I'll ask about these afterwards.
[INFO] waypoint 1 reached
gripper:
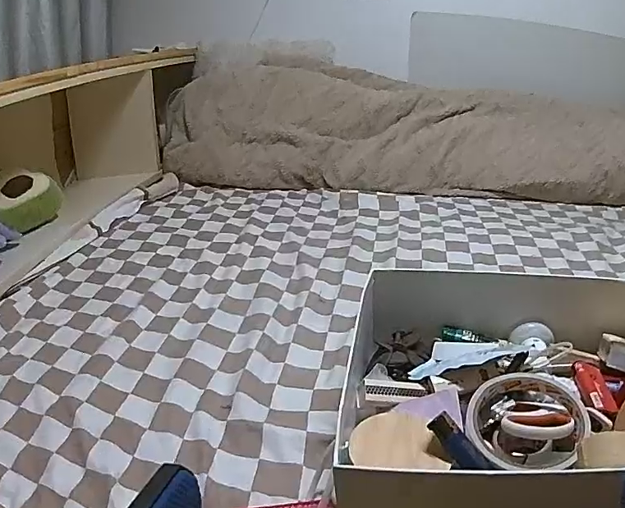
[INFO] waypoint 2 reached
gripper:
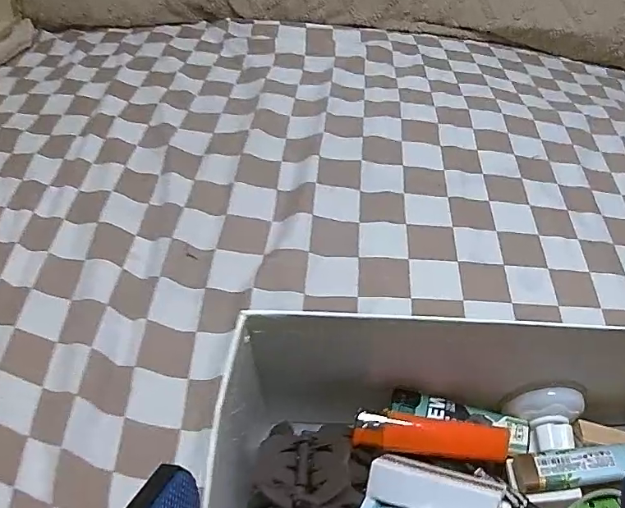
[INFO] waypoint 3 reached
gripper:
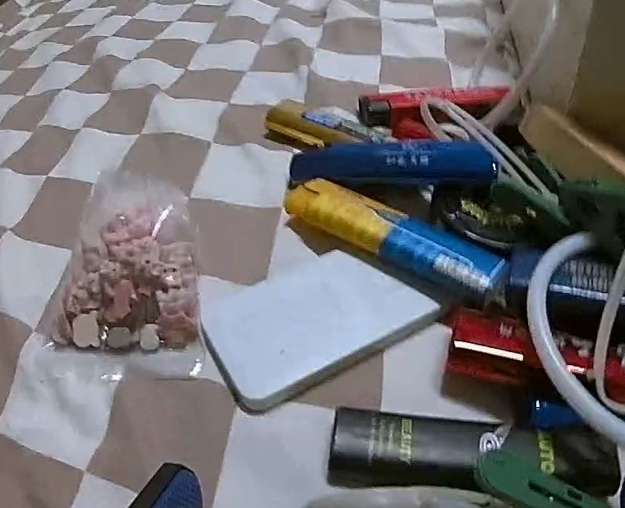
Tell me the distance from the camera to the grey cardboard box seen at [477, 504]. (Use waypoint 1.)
About 25.4 cm
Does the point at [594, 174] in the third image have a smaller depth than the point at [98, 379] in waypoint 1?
Yes
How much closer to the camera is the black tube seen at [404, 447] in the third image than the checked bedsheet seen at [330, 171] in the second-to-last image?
34.6 cm
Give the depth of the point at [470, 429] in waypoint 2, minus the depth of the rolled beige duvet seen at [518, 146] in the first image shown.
-80.0 cm
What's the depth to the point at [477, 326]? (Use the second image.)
About 22.4 cm
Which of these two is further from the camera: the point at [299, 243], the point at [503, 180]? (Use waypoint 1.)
The point at [503, 180]
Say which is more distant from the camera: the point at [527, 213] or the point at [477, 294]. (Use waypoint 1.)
The point at [527, 213]
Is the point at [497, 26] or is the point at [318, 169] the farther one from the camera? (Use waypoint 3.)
The point at [497, 26]
